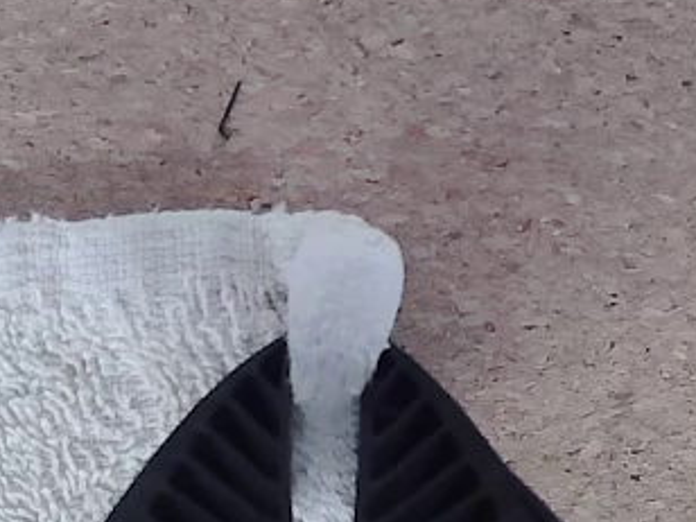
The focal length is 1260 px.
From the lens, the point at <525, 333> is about 12.4 centimeters away.
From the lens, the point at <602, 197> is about 12.3 centimeters away.
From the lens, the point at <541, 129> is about 12.2 centimeters away.
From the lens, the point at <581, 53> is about 12.1 centimeters away.
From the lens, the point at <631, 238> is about 12.3 centimeters away.
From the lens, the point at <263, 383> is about 12.2 centimeters away.
